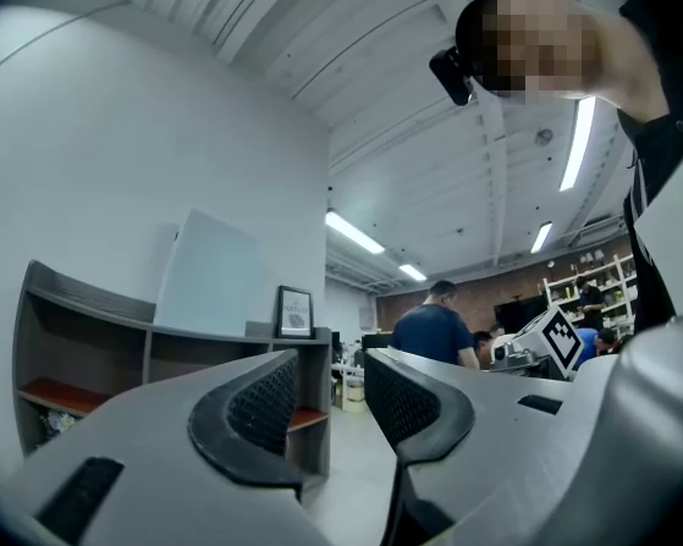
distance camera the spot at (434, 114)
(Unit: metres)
It's 1.174 m away.

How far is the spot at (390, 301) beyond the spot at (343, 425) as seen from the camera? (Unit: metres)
The spot at (390, 301) is farther by 3.432 m.

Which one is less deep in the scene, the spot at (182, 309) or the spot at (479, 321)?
The spot at (182, 309), I think.

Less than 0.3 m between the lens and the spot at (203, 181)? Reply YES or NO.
NO

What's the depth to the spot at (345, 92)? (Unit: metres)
Somewhere near 1.039 m.

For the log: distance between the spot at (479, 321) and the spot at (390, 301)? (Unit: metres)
Straight line: 2.451 m.

